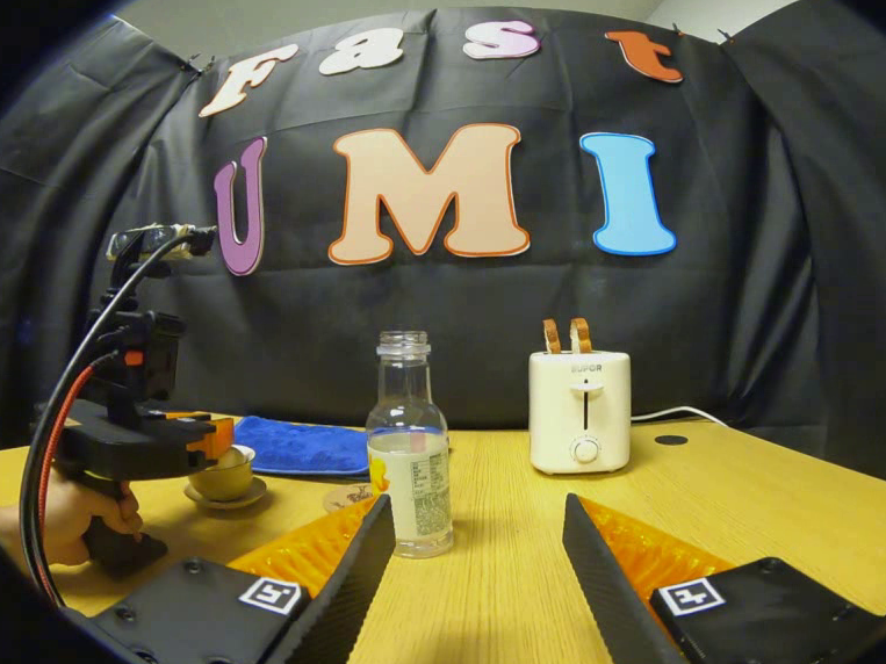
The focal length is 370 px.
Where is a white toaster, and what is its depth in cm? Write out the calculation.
Position in the image: (575, 381)
Endpoints: (528, 413), (629, 411)
Apparent size = sqrt((629 - 528)^2 + (413 - 411)^2) = 101 px
Real size ≈ 13.4 cm
Depth = focal length * real size / apparent size = 370 * 13.4 / 101 = 49.1 cm
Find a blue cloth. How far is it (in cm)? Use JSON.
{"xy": [296, 450], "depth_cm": 46.3}
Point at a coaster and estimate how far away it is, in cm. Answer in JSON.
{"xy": [250, 497], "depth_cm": 30.8}
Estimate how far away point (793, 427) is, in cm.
62.0
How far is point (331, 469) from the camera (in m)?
0.433
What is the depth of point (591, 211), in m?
0.675
